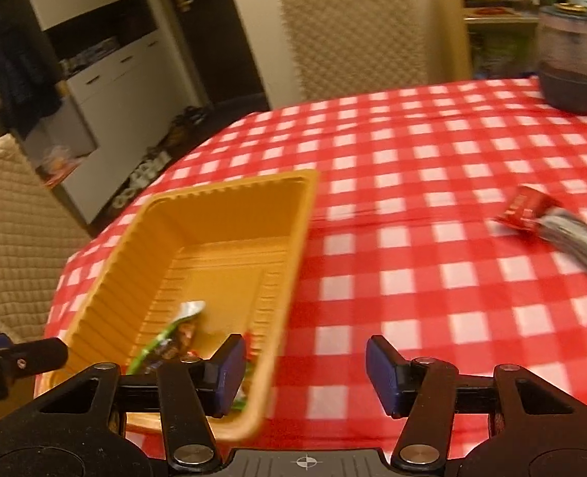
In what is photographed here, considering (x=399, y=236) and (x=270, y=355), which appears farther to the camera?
(x=399, y=236)

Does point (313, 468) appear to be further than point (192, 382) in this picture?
No

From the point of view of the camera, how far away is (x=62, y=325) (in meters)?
0.416

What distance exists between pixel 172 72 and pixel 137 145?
2.730ft

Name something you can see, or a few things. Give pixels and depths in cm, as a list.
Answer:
- red-and-white checked tablecloth [410,204]: 39.9 cm

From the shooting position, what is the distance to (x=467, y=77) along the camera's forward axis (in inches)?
39.09

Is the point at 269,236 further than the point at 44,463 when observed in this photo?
Yes

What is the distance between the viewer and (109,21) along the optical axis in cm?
233.3

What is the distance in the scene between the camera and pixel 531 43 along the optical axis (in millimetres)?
1113

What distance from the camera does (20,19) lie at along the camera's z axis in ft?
5.088

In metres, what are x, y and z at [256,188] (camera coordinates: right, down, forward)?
(-0.039, -0.052, 0.398)

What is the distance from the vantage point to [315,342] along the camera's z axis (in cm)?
30.7

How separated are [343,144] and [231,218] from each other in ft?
0.702

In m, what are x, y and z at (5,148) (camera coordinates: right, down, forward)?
(-0.771, -0.245, 0.800)

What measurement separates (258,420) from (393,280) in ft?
0.602

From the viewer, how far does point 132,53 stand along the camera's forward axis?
242.8 cm

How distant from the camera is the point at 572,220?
0.954ft

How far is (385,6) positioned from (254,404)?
3.918 feet
